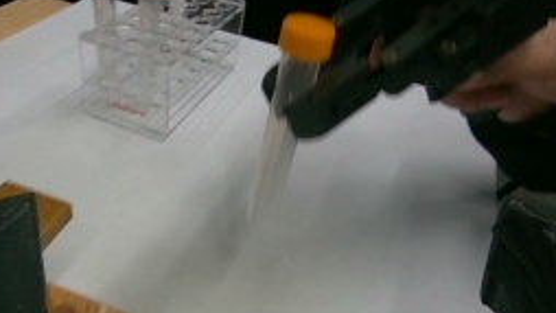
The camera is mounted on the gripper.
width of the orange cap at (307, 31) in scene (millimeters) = 20
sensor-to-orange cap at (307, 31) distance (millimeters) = 180
